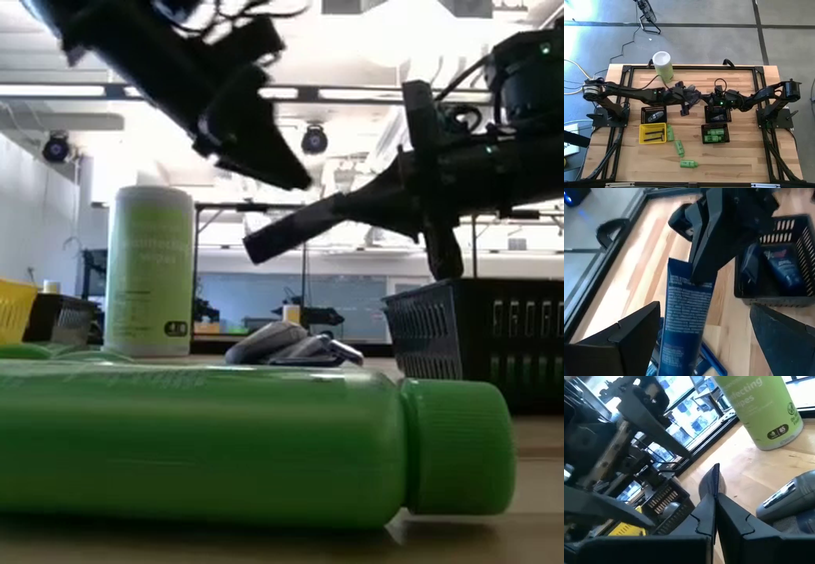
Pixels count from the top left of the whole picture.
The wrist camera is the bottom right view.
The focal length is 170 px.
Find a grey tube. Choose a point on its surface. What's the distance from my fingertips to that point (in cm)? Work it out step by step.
Where the fingertips would meet: at (716, 498), depth: about 10.9 cm
Grey tube: at (802, 493), depth: about 19.4 cm
Ahead = object depth - fingertip depth = 19.4 - 10.9 = 8.5 cm
Right of the fingertips: about 10.7 cm
Down from the fingertips: about 0.9 cm
Straight-line distance = sqrt(ahead^2 + right^2 + down^2) = sqrt(8.5^2 + 10.7^2 + 0.9^2) = 13.7 cm
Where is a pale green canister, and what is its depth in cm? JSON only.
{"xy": [760, 407], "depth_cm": 30.5}
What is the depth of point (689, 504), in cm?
33.2
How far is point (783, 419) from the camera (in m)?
0.315
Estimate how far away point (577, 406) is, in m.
0.145
